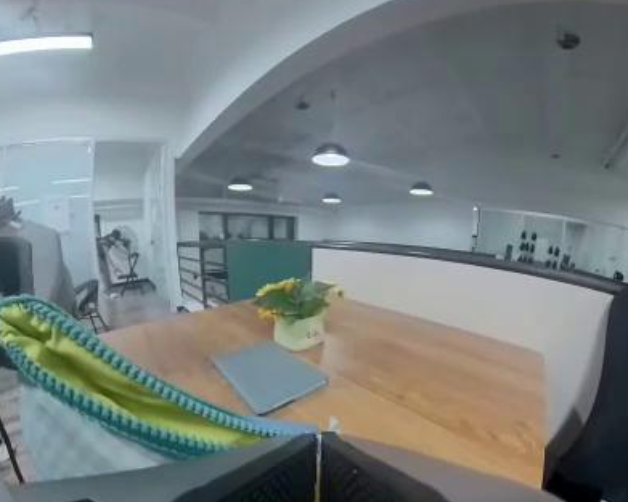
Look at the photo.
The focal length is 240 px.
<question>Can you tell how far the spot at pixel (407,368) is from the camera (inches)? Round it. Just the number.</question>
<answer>18</answer>
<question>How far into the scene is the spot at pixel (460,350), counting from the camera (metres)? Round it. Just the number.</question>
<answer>0.52</answer>
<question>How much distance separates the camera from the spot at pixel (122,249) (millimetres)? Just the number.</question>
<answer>3493</answer>
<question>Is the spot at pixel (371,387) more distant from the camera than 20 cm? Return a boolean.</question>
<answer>True</answer>
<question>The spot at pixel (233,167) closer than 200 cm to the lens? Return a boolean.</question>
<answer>False</answer>
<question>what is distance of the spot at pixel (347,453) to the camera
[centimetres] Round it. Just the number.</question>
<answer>7</answer>
